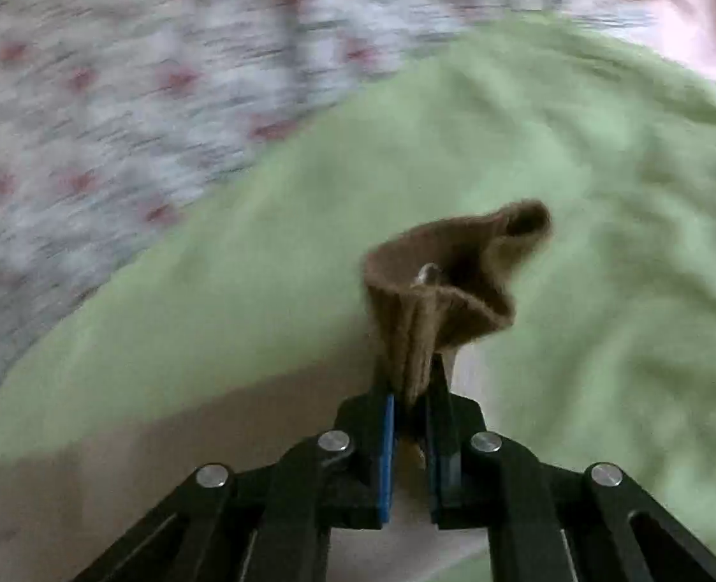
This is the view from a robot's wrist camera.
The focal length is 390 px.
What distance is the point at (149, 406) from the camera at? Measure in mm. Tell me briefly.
The z-distance from the camera to the point at (149, 406) is 231 millimeters.
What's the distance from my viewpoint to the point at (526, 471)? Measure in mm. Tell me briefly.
Seen from the camera, the point at (526, 471) lies at a depth of 65 millimeters.
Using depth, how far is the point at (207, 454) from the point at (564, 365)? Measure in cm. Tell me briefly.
The point at (207, 454) and the point at (564, 365) are 18.1 centimeters apart.
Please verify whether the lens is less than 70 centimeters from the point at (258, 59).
Yes
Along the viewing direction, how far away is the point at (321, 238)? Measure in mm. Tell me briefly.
Along the camera's viewing axis, the point at (321, 238) is 236 millimeters out.
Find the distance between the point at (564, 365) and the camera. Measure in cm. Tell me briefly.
In camera coordinates, the point at (564, 365) has a depth of 13.3 centimeters.
